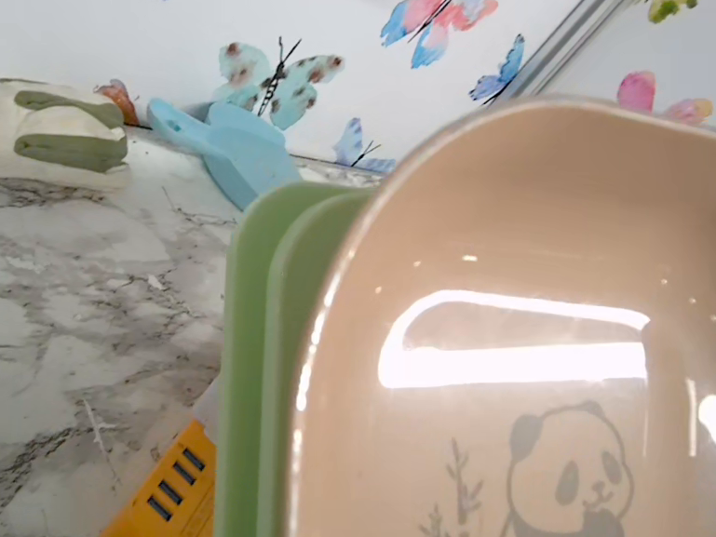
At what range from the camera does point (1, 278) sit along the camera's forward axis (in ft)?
1.055

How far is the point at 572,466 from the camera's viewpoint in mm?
164

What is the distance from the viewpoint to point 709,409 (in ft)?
0.592

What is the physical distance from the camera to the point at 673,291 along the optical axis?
173 mm

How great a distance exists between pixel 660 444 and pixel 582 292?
4.4 centimetres

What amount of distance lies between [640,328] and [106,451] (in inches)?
9.76

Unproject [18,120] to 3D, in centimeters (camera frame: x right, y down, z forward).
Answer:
(-22.4, -9.1, 38.1)

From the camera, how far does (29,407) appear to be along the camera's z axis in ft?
0.951

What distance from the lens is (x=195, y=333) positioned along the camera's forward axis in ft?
1.312

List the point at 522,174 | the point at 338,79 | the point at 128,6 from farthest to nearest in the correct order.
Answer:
1. the point at 338,79
2. the point at 128,6
3. the point at 522,174

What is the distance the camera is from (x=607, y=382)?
0.170m

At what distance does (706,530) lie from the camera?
179mm

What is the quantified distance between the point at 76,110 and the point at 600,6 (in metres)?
0.630

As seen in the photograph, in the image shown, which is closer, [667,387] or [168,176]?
[667,387]

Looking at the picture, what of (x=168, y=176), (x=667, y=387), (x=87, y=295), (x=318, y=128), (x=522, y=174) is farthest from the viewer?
(x=318, y=128)

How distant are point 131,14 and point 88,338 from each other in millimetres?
245

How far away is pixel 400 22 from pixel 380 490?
565 mm

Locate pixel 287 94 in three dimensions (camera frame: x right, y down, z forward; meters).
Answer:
(-0.073, -0.162, 0.612)

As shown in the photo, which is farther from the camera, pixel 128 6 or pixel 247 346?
pixel 128 6

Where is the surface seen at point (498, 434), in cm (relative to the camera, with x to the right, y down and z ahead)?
(3.1, 3.6, 15.5)

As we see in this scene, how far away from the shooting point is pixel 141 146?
0.490 metres

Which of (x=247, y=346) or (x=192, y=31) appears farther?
(x=192, y=31)

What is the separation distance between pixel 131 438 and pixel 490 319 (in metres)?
0.235
